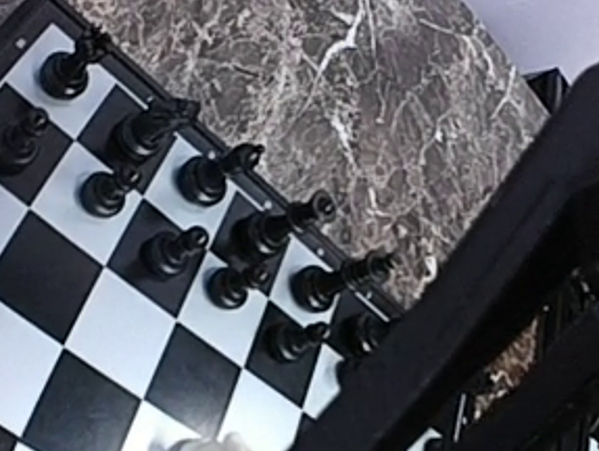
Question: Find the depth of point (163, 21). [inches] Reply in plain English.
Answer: Estimated at 12.0 in.

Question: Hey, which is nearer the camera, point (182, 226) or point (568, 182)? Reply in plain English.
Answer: Point (568, 182) is nearer.

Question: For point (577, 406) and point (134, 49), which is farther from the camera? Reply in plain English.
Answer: Point (134, 49) is the farther one.

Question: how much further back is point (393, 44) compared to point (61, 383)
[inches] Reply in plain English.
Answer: Around 9.0 in, I think.

